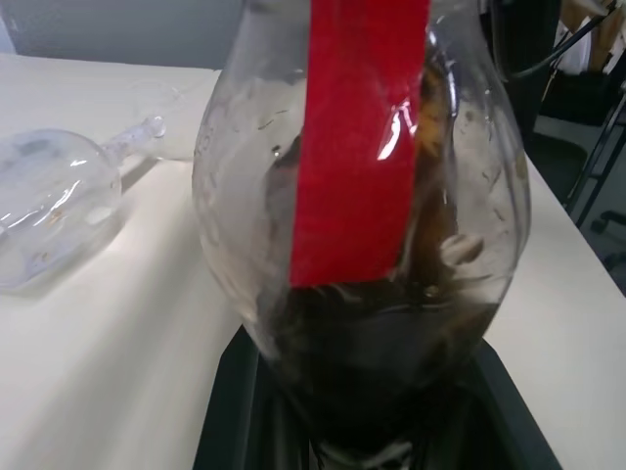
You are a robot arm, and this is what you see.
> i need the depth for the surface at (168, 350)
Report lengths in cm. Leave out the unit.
16.1
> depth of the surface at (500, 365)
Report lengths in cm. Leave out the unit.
6.7
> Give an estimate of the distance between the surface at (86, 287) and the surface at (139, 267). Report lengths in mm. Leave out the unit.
26
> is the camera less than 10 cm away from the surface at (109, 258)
Nope.
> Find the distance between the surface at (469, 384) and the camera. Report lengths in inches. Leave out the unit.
2.6
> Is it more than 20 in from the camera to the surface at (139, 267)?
Nope.
